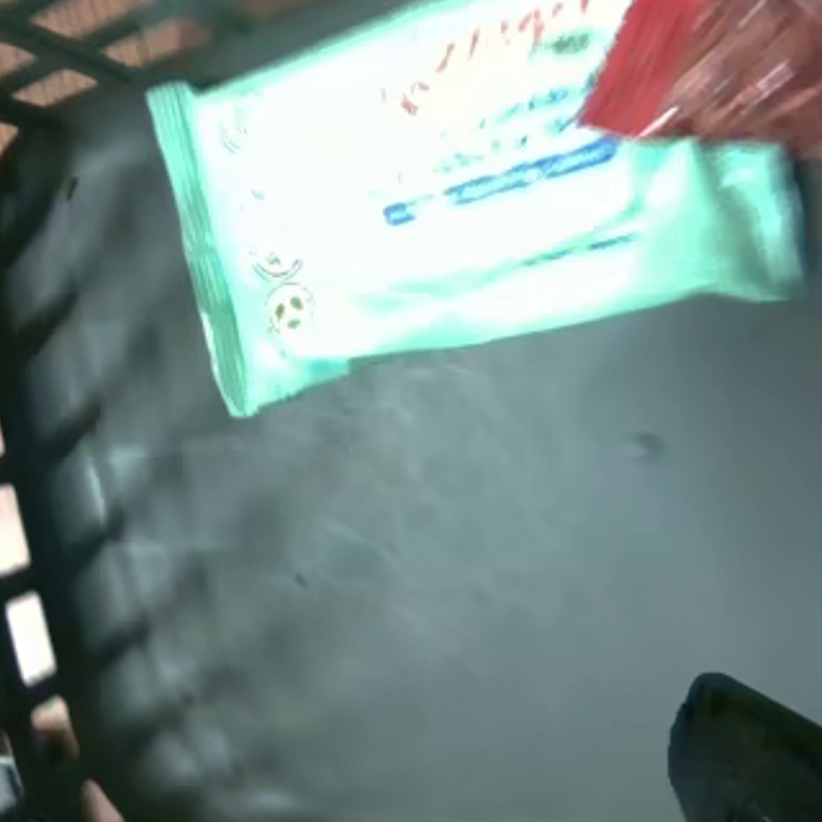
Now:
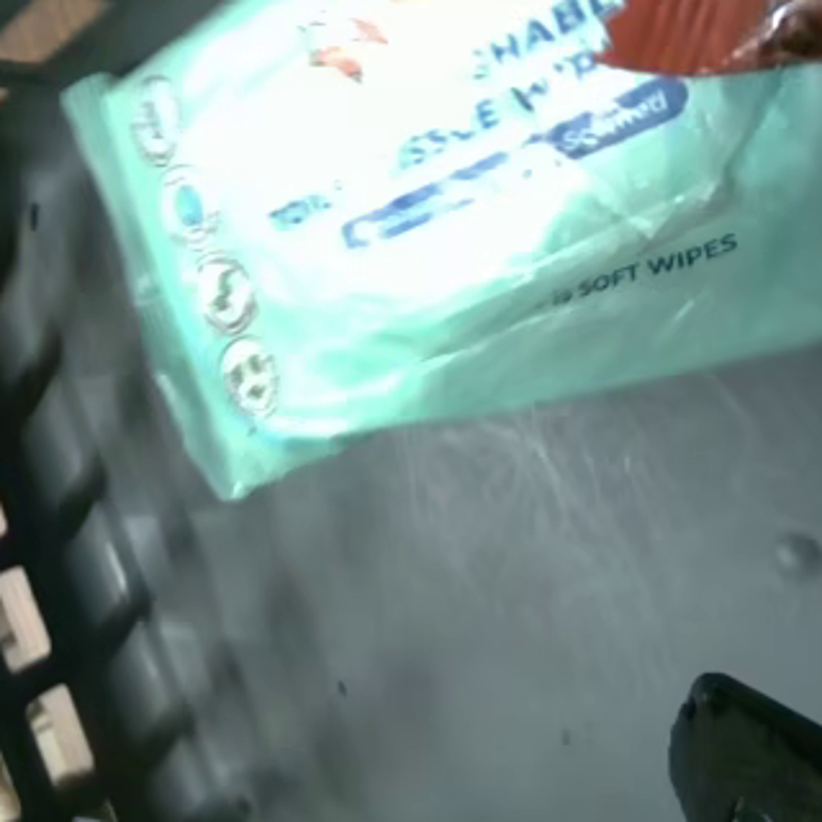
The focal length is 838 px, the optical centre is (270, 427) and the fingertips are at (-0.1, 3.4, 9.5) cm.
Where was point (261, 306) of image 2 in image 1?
[305, 262]
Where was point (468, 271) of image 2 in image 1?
[470, 245]
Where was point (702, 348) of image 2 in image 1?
[608, 302]
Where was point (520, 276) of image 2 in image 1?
[505, 249]
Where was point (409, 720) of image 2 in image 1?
[357, 602]
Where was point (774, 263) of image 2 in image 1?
[654, 250]
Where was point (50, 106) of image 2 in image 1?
[126, 101]
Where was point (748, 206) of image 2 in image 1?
[647, 217]
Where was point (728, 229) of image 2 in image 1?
[632, 230]
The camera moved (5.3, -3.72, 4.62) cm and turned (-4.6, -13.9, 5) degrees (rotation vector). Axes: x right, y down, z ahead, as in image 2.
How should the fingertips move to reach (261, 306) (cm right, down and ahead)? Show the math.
In image 1: (305, 262)
Lens distortion: small
Without the rotation = (305, 262) rotated by (4.6, 13.9, -5) degrees = (499, 171)
Disparity in x = 499 - 261 = 238 px
Pixels from centre = 499 - 270 = 229 px
Depth = (focal length * move right - pixels from centre * move ahead) / disparity = (838 * 5.3 - 229 * 4.62) / 238 = (4441.4 - 1057.98) / 238 = 3383.42 / 238 = 14.2 cm
Right of the camera = (x - centre x) * depth / focal length = (261 - 270) * 14.2 / 838 = -0.2 cm
Down from the camera = (y - centre y) * depth / focal length = (306 - 427) * 14.2 / 838 = -2.1 cm
From the fingertips = (right, down, depth) - fingertips = (-0.2, -2.1, 14.2) - (-0.1, 3.4, 9.5) = (-0.1, -5.5, 4.7) cm
Is that point where the fingertips would close? no
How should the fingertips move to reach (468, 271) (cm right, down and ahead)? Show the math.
In image 1: (470, 245)
Lens distortion: small
Without the rotation = (470, 245) rotated by (4.6, 13.9, -5) degrees = (688, 124)
Disparity in x = 688 - 468 = 220 px
Pixels from centre = 688 - 270 = 418 px
Depth = (focal length * move right - pixels from centre * move ahead) / disparity = (838 * 5.3 - 418 * 4.62) / 220 = (4441.4 - 1931.16) / 220 = 2510.24 / 220 = 11.4 cm
Right of the camera = (x - centre x) * depth / focal length = (468 - 270) * 11.4 / 838 = 2.7 cm
Down from the camera = (y - centre y) * depth / focal length = (271 - 427) * 11.4 / 838 = -2.1 cm
From the fingertips = (right, down, depth) - fingertips = (2.7, -2.1, 11.4) - (-0.1, 3.4, 9.5) = (2.8, -5.5, 1.9) cm
Is that point where the fingertips would close? no
